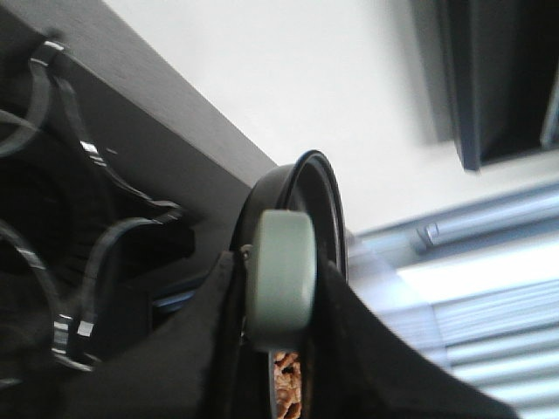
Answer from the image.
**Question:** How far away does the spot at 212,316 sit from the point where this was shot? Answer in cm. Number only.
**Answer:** 8.5

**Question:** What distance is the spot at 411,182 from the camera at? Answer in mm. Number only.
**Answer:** 936

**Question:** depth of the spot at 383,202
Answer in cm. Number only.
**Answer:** 102.5

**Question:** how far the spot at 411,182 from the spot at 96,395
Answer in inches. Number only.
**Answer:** 36.8

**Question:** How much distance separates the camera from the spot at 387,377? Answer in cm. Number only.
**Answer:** 6.5

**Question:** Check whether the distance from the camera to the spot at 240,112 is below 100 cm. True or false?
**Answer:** True.

